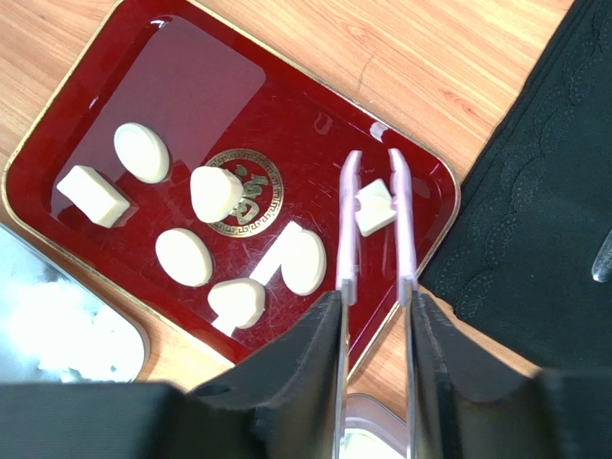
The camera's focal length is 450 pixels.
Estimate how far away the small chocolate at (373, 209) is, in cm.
25.6
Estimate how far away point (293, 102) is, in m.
0.281
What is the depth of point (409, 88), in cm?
28.4
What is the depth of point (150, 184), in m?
0.280
